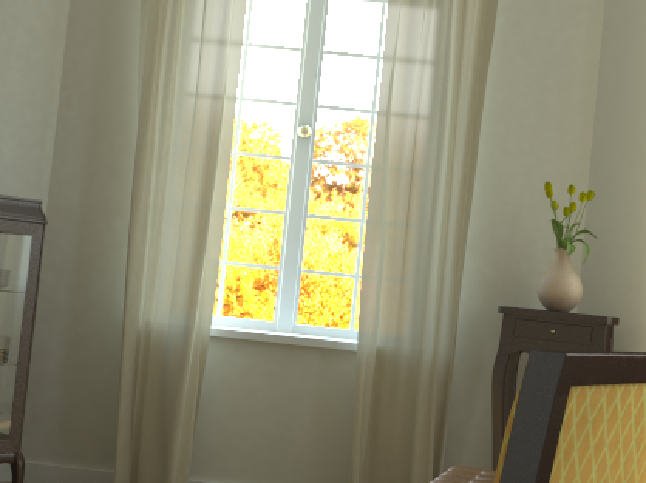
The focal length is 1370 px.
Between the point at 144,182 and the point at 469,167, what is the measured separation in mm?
1589

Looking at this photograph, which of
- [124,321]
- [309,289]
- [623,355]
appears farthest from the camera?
[309,289]

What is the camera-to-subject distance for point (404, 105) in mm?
6740

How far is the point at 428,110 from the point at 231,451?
6.40ft

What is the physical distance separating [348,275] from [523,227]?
943mm

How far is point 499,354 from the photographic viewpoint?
255 inches

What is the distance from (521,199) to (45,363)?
99.1 inches

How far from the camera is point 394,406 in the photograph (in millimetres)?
6710

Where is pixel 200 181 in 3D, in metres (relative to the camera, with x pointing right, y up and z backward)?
(-0.60, 0.29, -6.64)

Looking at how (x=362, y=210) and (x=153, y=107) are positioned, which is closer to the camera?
(x=153, y=107)

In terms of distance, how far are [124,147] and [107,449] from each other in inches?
59.7

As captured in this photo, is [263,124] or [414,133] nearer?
[414,133]

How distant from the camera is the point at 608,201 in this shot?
6.82 metres

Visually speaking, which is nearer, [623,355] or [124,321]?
[623,355]

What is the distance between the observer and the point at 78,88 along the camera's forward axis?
6862 mm

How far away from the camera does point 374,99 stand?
7206mm

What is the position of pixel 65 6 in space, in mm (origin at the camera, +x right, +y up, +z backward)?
(-1304, 1191, -6854)

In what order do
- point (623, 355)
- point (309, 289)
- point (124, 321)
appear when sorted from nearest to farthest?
point (623, 355), point (124, 321), point (309, 289)

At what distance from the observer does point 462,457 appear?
6.86 meters

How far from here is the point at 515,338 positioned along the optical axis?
255 inches

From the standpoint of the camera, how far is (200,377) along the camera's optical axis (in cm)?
668

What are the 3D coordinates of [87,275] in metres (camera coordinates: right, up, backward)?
(-1.18, -0.17, -6.84)

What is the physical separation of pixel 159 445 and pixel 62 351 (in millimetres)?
708
